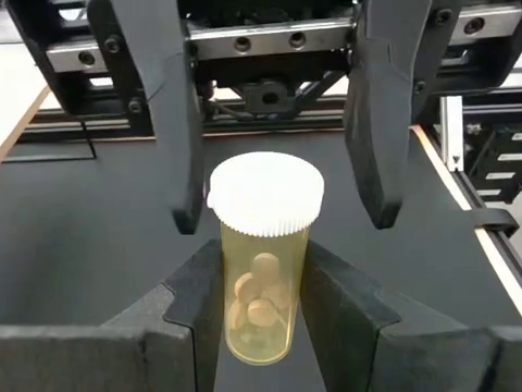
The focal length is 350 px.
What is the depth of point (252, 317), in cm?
9.9
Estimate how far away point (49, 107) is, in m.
0.628
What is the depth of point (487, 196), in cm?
65.5
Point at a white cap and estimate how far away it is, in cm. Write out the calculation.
Location: (265, 184)
Edges: (210, 185), (320, 203)
Apparent span = √((320 - 210)² + (203 - 185)²) = 111 px
Real span ≈ 2.8 cm
Depth = focal length · real span / apparent span = 350 · 2.8 / 111 = 8.8 cm
